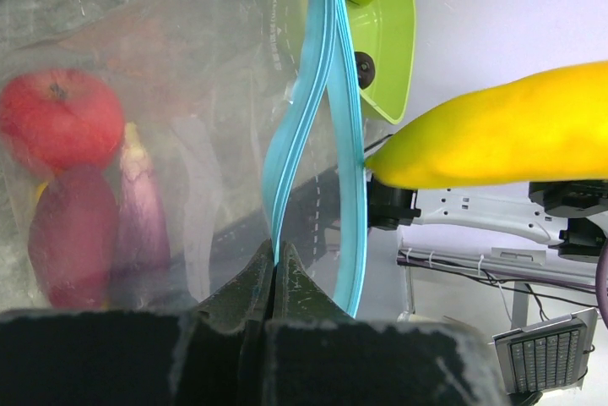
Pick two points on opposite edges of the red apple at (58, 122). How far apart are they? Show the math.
True size ≈ 7.9 cm
Edges: (52, 69), (65, 169)
Size in the image = sqrt((65 - 52)^2 + (169 - 69)^2) = 101 px
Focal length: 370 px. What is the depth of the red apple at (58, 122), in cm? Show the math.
Depth = focal length * true size / size in the image = 370 * 7.9 / 101 = 28.9 cm
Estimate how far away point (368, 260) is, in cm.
76.9
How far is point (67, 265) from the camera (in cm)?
29.7
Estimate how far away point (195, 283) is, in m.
0.39
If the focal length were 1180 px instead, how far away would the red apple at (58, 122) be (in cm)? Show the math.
Depth = focal length * true size / size in the image = 1180 * 7.9 / 101 = 92.3 cm
